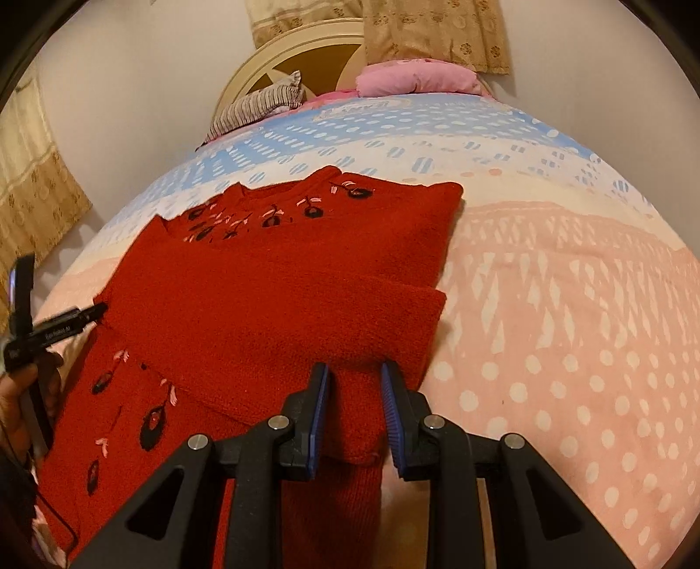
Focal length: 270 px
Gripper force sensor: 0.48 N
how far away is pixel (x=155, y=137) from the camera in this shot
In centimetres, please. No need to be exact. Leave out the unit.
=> 148
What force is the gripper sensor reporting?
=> The gripper force sensor reports 0.48 N.
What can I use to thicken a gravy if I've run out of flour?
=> Cornstarch mixed with cold water
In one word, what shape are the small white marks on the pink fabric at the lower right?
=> Round
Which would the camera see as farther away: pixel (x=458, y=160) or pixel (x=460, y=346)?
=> pixel (x=458, y=160)
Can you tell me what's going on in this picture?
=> Black gripper fingers reach towards a partly folded red knitted garment on a patterned bedspread, with another gripper-like device held by a hand at the left.
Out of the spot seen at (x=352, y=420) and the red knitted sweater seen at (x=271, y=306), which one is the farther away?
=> red knitted sweater
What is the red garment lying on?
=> A bed
